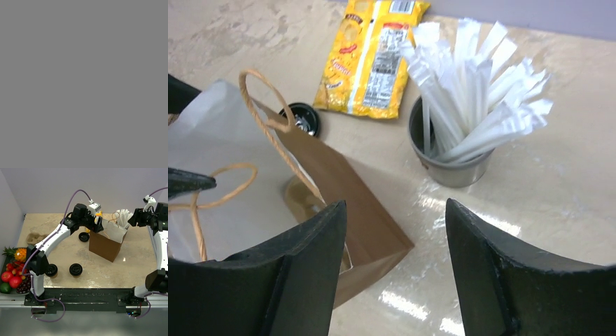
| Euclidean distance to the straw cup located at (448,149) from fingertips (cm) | 22.6 |
